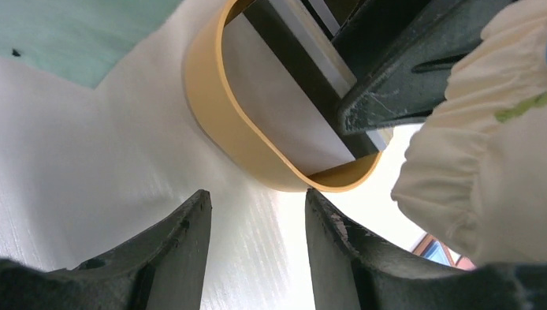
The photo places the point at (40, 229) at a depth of 12.3cm.
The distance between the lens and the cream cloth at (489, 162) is 7.9cm.
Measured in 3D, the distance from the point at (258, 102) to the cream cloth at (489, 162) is 10.8cm.
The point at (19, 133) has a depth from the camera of 12.2cm.
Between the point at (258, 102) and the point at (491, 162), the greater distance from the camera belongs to the point at (258, 102).
